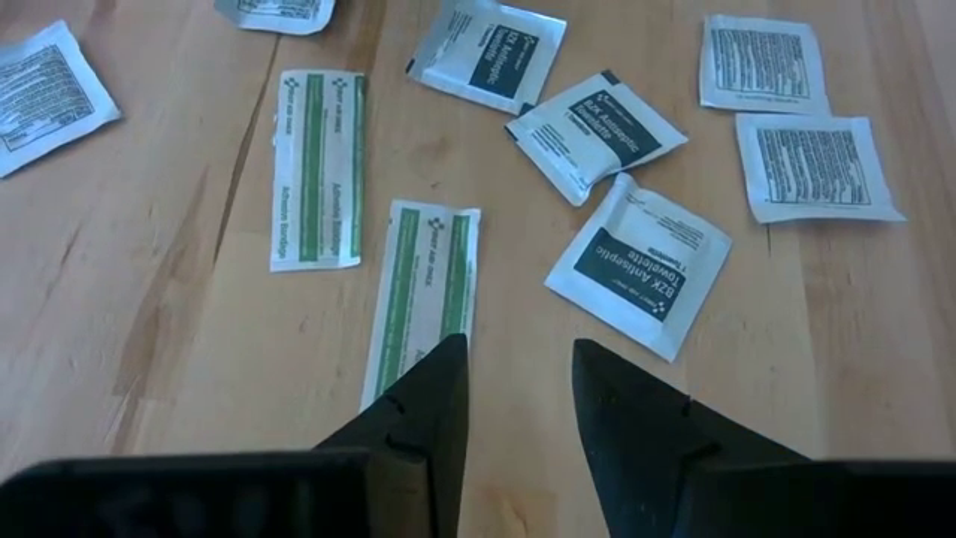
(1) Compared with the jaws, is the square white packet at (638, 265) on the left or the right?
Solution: Right
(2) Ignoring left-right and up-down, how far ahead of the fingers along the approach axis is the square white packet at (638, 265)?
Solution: 7.3 cm
